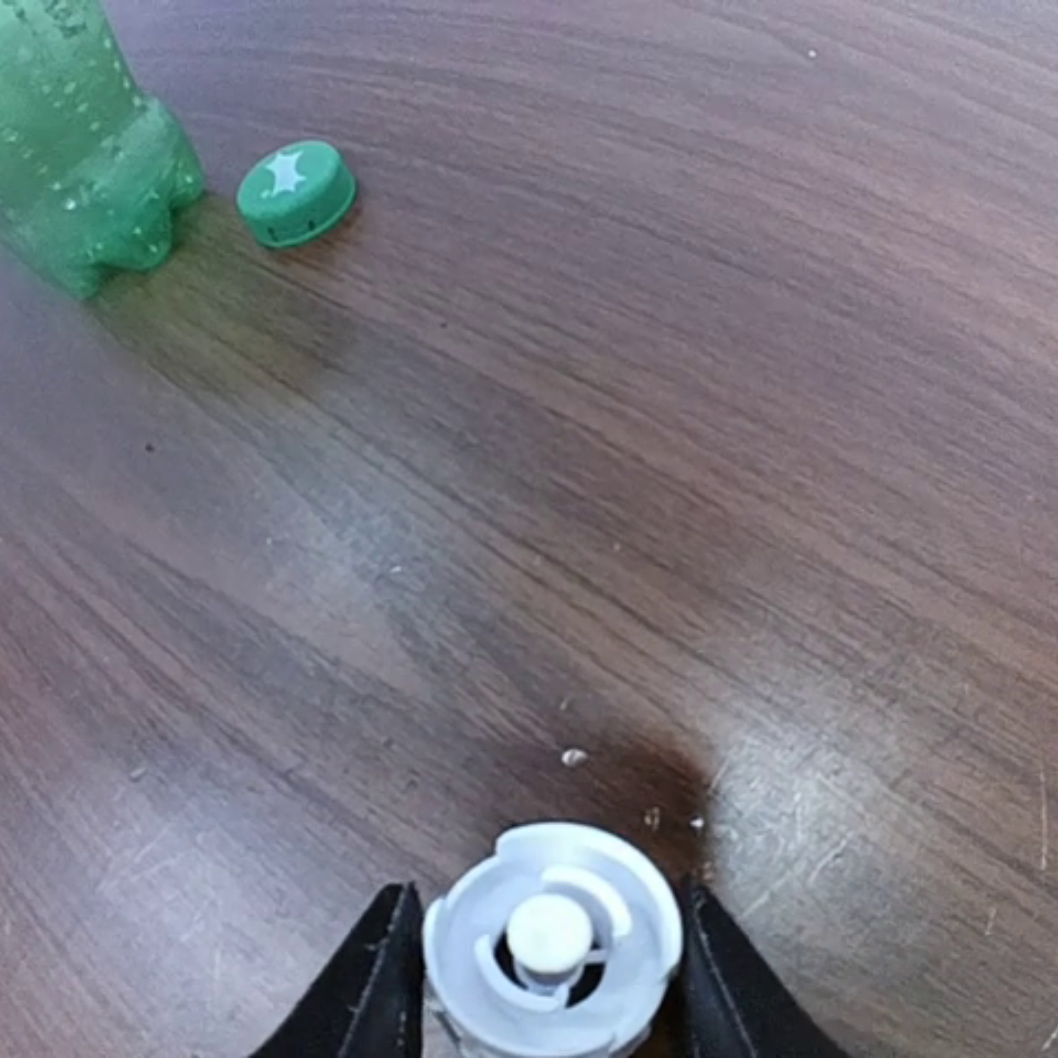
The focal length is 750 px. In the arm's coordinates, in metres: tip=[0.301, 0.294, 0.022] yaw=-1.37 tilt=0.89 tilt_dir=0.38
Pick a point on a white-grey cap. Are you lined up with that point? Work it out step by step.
White-grey cap: pixel (552, 946)
Where the gripper would land, going straight down: (542, 924)
Offset right in the picture ≈ 0.005 m
Offset up in the picture ≈ -0.001 m
Picture right, in the arm's axes = (cos(yaw), sin(yaw)) = (cos(-1.37), sin(-1.37)) = (0.199, -0.980)
Picture up, in the arm's axes = (-sin(yaw), cos(yaw)) = (0.980, 0.199)
Move = offset right × picture right + offset up × picture up = 0.005 × (0.199, -0.980) + (-0.001) × (0.980, 0.199) = (0.000, -0.005) m
Target = tip + move = (0.301, 0.294) + (0.000, -0.005) = (0.301, 0.289) m
Distance to move = √(0.000² + (-0.005)²) = 0.005 m
Lined up (within 0.02 m)? 0.005 < 0.02, so yes
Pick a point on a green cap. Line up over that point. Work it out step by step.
Green cap: pixel (298, 188)
Where the gripper would land, going straight down: (542, 924)
Offset right in the picture ≈ -0.057 m
Offset up in the picture ≈ 0.156 m
Picture right, in the arm's axes = (cos(yaw), sin(yaw)) = (cos(-1.37), sin(-1.37)) = (0.199, -0.980)
Picture up, in the arm's axes = (-sin(yaw), cos(yaw)) = (0.980, 0.199)
Move = offset right × picture right + offset up × picture up = -0.057 × (0.199, -0.980) + 0.156 × (0.980, 0.199) = (0.142, 0.087) m
Target = tip + move = (0.301, 0.294) + (0.142, 0.087) = (0.443, 0.381) m
Distance to move = √(0.142² + 0.087²) = 0.167 m
Already lined up (within 0.02 m)? 0.167 ≥ 0.02, so no
